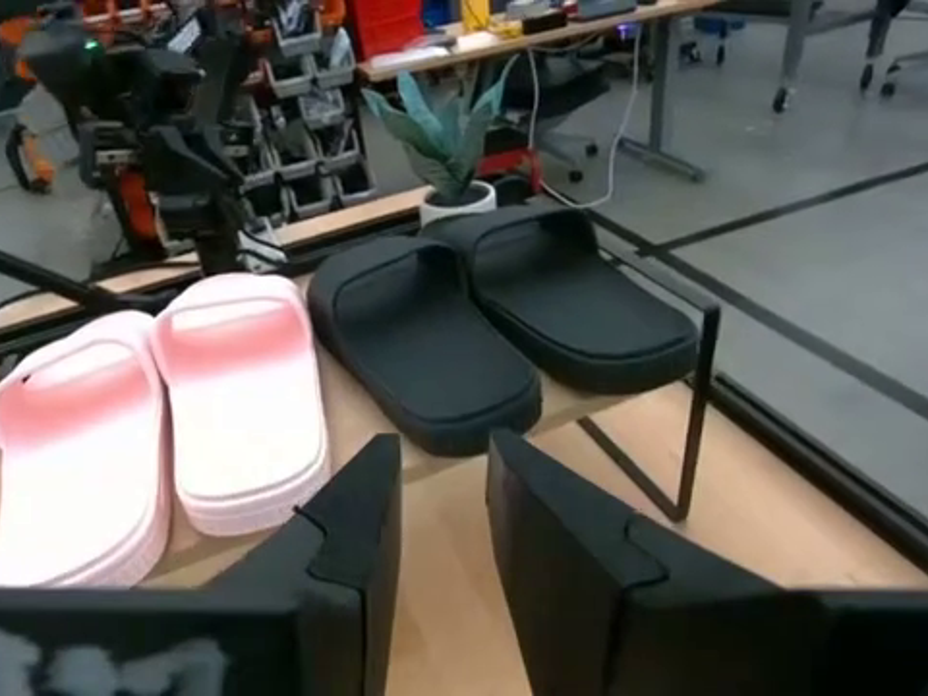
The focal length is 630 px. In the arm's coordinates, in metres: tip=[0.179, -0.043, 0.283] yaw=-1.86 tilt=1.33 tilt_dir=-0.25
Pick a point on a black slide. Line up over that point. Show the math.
Black slide: at (447, 377)
Going straight down, the gripper lands: below the picture
Error right in the picture ≈ 0.004 m
Error up in the picture ≈ 0.194 m
Picture right, in the arm's axes = (cos(yaw), sin(yaw)) = (cos(-1.86), sin(-1.86)) = (-0.285, -0.958)
Picture up, in the arm's axes = (-sin(yaw), cos(yaw)) = (0.958, -0.285)
Move = error right * picture right + error up * picture up = 0.004 * (-0.285, -0.958) + 0.194 * (0.958, -0.285) = (0.185, -0.059) m
Goal = tip + move = (0.179, -0.043) + (0.185, -0.059) = (0.364, -0.102) m
Distance to move = sqrt(0.185^2 + (-0.059)^2) = 0.194 m
Lined up before the move (within 0.02 m)? 0.194 >= 0.02, so no
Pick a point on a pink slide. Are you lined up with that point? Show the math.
Pink slide: at (232, 329)
Going straight down, the gripper lands: below the picture
Error right in the picture ≈ -0.126 m
Error up in the picture ≈ 0.258 m
Picture right, in the arm's axes = (cos(yaw), sin(yaw)) = (cos(-1.86), sin(-1.86)) = (-0.285, -0.958)
Picture up, in the arm's axes = (-sin(yaw), cos(yaw)) = (0.958, -0.285)
Move = error right * picture right + error up * picture up = -0.126 * (-0.285, -0.958) + 0.258 * (0.958, -0.285) = (0.283, 0.047) m
Goal = tip + move = (0.179, -0.043) + (0.283, 0.047) = (0.462, 0.004) m
Distance to move = sqrt(0.283^2 + 0.047^2) = 0.287 m
Lined up (within 0.02 m)? 0.287 >= 0.02, so no
